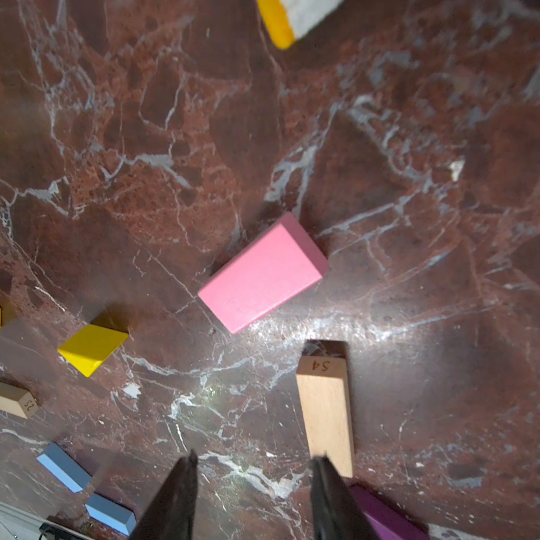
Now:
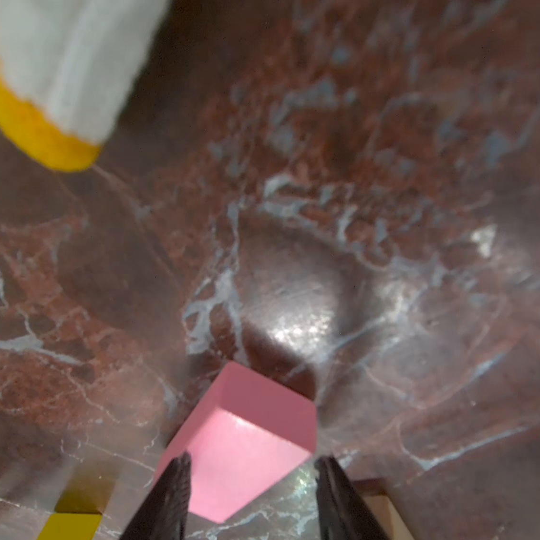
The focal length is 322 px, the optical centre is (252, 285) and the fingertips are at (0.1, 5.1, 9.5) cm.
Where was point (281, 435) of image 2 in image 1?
[308, 258]
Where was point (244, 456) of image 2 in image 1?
[273, 274]
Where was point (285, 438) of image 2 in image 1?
[309, 260]
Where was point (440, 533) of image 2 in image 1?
[369, 407]
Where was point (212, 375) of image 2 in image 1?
[271, 221]
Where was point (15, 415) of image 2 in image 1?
[117, 219]
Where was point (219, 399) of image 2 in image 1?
[281, 221]
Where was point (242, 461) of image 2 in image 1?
[269, 278]
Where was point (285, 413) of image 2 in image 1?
[312, 252]
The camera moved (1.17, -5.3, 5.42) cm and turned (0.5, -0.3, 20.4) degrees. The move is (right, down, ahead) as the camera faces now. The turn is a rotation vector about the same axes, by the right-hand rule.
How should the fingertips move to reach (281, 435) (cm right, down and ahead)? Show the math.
Match in image 1: (308, 258)
Lens distortion: small
Corrected for the turn = (308, 258) rotated by (-0.5, 0.3, -20.4) degrees = (297, 243)
Shift in y = 243 - 435 = -192 px
Pixels from centre = 243 - 285 = -42 px
Depth = (focal length * move down - pixels from centre * move ahead) / shift = (322 * (-5.3) - (-42) * 5.42) / (-192) = (-1706.6 - (-227.64)) / (-192) = -1478.96 / (-192) = 7.7 cm
Right of the camera ~ 0.7 cm
Down from the camera ~ 3.4 cm
From the fingertips = (right, down, depth) - fingertips = (0.7, 3.4, 7.7) - (0.1, 5.1, 9.5) = (0.6, -1.7, -1.8) cm
Would closing now pinch that exact spot? no
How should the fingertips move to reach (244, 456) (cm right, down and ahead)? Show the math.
Match in image 1: (273, 274)
Lens distortion: small
Corrected for the turn = (273, 274) rotated by (-0.5, 0.3, -20.4) degrees = (270, 270)
Shift in y = 270 - 456 = -186 px
Pixels from centre = 270 - 285 = -15 px
Depth = (focal length * move down - pixels from centre * move ahead) / shift = (322 * (-5.3) - (-15) * 5.42) / (-186) = (-1706.6 - (-81.3)) / (-186) = -1625.3 / (-186) = 8.7 cm
Right of the camera ~ -0.2 cm
Down from the camera ~ 4.3 cm
From the fingertips = (right, down, depth) - fingertips = (-0.2, 4.3, 8.7) - (0.1, 5.1, 9.5) = (-0.3, -0.8, -0.8) cm
Would closing now pinch that exact spot? yes
